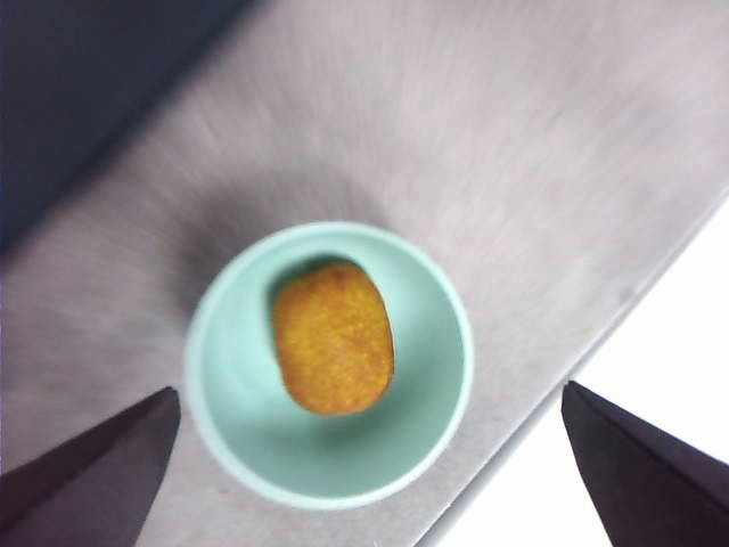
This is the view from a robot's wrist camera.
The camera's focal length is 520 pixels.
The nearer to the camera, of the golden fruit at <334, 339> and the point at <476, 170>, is the golden fruit at <334, 339>.
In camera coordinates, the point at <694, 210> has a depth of 0.31 m.
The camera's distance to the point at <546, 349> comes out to 0.29 m.
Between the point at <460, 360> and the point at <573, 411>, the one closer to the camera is the point at <573, 411>.
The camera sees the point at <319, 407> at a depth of 0.24 m.
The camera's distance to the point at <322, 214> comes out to 0.27 m.
